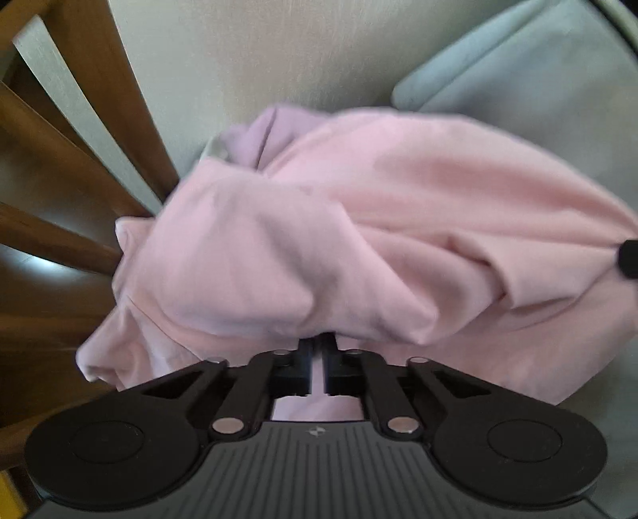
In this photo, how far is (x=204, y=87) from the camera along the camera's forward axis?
26.9 cm

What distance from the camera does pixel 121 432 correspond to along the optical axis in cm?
5.0

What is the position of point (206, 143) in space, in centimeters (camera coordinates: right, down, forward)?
(-14.9, -16.6, 36.3)

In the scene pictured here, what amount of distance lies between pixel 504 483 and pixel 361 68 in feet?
1.374

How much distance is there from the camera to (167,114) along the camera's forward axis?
0.920ft

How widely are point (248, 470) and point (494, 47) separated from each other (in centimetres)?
43.5

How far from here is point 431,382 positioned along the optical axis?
0.078 meters

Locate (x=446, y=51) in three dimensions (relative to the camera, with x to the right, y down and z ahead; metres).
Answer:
(0.178, -0.294, 0.303)

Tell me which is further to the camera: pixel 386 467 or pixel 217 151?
pixel 217 151

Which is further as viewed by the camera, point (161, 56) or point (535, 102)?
point (535, 102)

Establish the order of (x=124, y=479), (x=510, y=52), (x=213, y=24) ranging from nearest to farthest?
(x=124, y=479)
(x=213, y=24)
(x=510, y=52)

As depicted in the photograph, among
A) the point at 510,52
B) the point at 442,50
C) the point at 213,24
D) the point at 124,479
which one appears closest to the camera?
the point at 124,479

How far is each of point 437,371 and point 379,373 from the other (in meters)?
0.019

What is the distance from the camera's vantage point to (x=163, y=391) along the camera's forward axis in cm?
7.5

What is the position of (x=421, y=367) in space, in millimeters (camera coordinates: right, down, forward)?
(34, 32, 88)

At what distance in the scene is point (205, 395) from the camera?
0.075 m

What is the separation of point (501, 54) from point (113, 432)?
43.9cm

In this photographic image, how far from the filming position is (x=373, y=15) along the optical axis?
236 mm

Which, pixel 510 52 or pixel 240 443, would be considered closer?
pixel 240 443

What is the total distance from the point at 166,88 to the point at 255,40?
104 mm

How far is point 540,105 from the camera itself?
23.2 cm

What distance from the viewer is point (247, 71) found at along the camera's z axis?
272mm

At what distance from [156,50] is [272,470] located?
30.7cm
